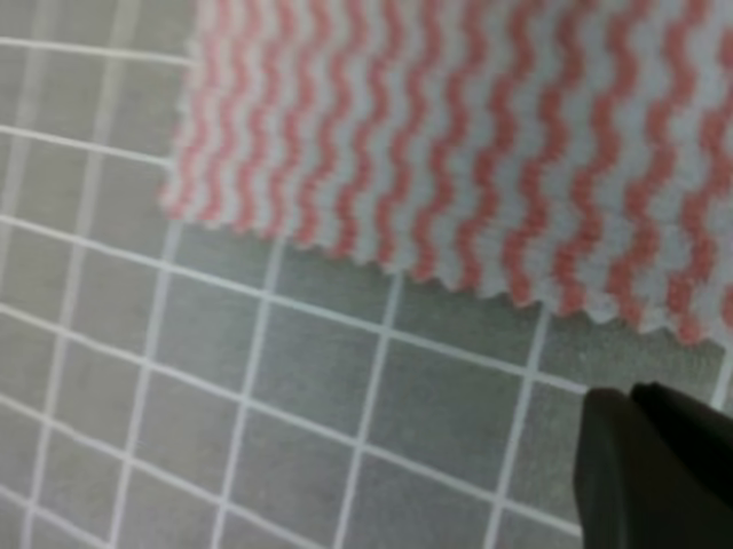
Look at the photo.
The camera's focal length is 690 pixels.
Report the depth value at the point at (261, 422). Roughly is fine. 25 cm
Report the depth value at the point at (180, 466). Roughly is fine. 26 cm
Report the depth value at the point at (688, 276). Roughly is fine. 18 cm
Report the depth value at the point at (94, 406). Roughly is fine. 28 cm
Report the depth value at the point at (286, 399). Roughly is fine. 24 cm
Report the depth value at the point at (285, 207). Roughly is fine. 24 cm
